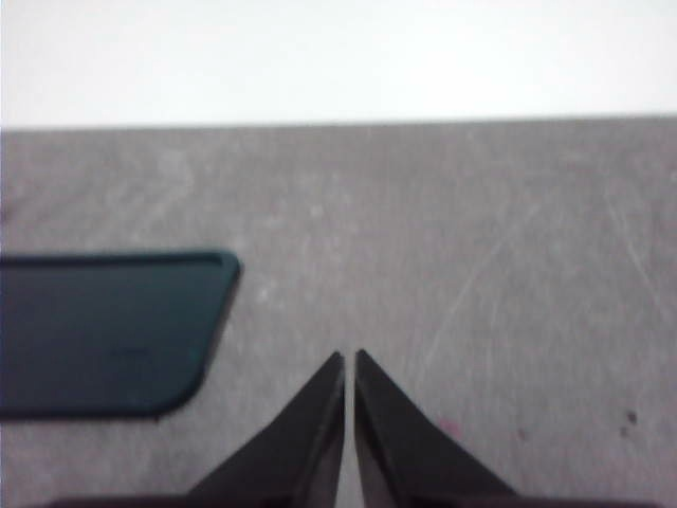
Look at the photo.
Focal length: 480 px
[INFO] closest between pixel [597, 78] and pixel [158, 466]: pixel [158, 466]
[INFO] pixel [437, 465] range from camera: 3 in
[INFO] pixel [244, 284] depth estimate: 14 in
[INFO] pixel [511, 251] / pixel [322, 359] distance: 8 in
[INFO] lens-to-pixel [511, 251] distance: 16 in
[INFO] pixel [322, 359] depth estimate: 12 in
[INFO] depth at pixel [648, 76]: 26 in
